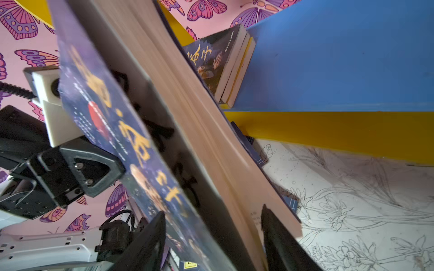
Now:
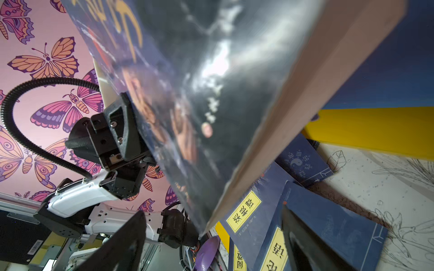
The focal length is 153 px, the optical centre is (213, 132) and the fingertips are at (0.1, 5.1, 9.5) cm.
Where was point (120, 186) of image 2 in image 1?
[33, 201]
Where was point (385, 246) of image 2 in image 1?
[296, 214]
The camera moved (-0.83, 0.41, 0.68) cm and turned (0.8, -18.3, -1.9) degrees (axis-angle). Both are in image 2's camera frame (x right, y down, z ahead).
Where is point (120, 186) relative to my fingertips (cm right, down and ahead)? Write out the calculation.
In image 1: (33, 201)
Lens distortion: small
Corrected for the turn = (33, 201) rotated by (-0.8, 18.3, 1.9) degrees = (118, 182)
Parallax in y = 182 − 186 = -4 px, too small to triangulate
Depth by eye ≈ 28.2 cm
Right of the camera ≈ -17.1 cm
Down from the camera ≈ 9.3 cm
Offset = (right, down, depth) − fingertips = (-17.1, 9.3, 28.2) − (0.1, 5.1, 9.5) = (-17.2, 4.2, 18.7) cm
Between the fingers? no
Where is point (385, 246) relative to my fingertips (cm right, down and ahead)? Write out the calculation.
In image 1: (296, 214)
Lens distortion: small
Corrected for the turn = (296, 214) rotated by (-0.8, 18.3, 1.9) degrees = (373, 245)
Parallax in x = 373 − 385 = -12 px
Pixels from centre = 373 − 213 = 160 px
Depth = (focal length × move right − pixels from centre × move ahead) / parallax = (153 × (-0.83) − 160 × 0.68) / (-12) = (-126.99 − 108.8) / (-12) = -235.79 / (-12) = 19.6 cm
Right of the camera ≈ 22.2 cm
Down from the camera ≈ 13.6 cm
Offset = (right, down, depth) − fingertips = (22.2, 13.6, 19.6) − (0.1, 5.1, 9.5) = (22.1, 8.5, 10.1) cm
Between the fingers? no
